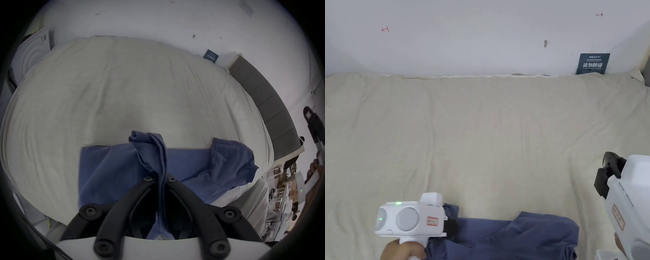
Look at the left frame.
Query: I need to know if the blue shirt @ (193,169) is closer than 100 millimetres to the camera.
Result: Nope
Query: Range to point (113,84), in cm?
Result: Approximately 22.7 centimetres.
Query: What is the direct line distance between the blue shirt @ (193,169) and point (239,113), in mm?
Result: ~448 millimetres
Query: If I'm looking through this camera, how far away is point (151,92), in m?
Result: Point (151,92) sits about 0.258 metres away.
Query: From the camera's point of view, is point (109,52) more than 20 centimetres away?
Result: Yep
